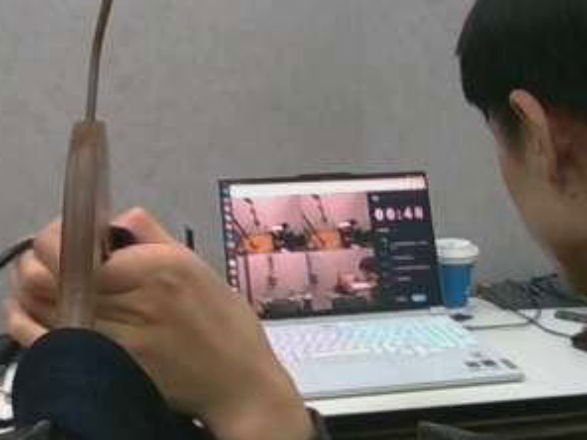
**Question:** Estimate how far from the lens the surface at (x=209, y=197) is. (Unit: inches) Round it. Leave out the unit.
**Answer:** 56

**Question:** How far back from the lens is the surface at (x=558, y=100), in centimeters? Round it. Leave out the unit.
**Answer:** 51

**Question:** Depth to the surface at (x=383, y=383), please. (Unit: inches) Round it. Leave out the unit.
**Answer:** 41

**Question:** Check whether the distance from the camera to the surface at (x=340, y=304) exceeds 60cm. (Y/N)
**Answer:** Y

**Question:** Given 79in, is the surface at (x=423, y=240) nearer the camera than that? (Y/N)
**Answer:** Y

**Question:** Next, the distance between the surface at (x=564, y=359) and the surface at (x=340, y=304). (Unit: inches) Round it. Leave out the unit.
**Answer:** 13

